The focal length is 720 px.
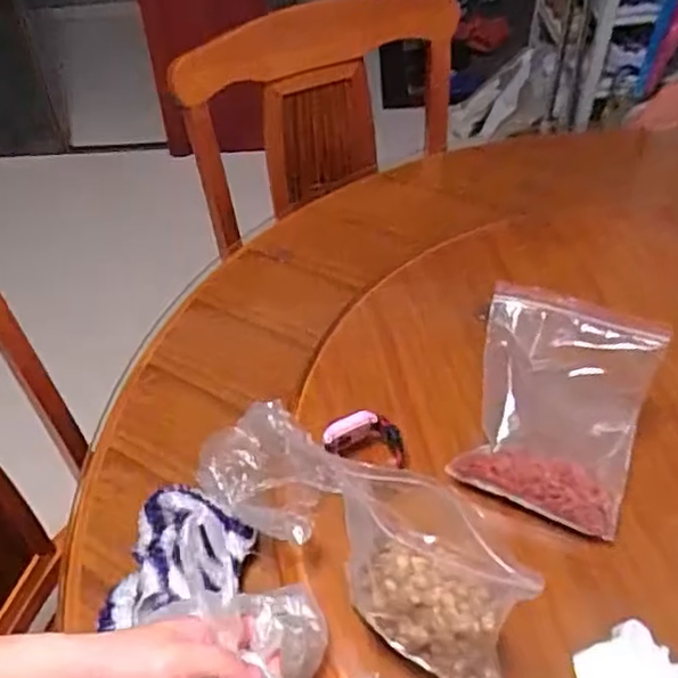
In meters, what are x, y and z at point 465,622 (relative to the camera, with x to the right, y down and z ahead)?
(0.078, 0.189, 0.513)

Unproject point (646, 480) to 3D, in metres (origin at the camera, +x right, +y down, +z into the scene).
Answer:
(0.262, 0.124, 0.707)

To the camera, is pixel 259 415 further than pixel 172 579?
Yes

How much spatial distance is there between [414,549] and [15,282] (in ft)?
3.424

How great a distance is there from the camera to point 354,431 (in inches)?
27.06

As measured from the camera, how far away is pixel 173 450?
2.486 ft

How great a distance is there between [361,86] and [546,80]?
1.404m

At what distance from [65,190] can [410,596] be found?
99.3cm

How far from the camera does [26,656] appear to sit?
1.287ft

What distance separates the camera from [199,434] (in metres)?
0.767

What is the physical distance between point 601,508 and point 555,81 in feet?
6.524

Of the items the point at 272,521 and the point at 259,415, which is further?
the point at 259,415

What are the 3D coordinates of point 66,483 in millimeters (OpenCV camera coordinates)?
(-365, 193, 913)

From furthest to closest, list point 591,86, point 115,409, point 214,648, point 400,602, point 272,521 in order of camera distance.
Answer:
point 591,86
point 115,409
point 272,521
point 400,602
point 214,648

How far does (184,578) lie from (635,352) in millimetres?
421

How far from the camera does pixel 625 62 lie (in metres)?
2.179

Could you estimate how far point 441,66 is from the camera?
119.4cm

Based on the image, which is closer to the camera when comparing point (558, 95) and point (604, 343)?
point (604, 343)

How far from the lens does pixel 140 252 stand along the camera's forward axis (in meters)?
1.278

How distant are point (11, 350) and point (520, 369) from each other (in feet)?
1.854

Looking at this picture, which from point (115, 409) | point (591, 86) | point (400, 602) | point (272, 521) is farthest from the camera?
point (591, 86)

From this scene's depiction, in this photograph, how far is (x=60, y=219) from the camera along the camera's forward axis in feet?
4.119

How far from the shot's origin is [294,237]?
38.81 inches
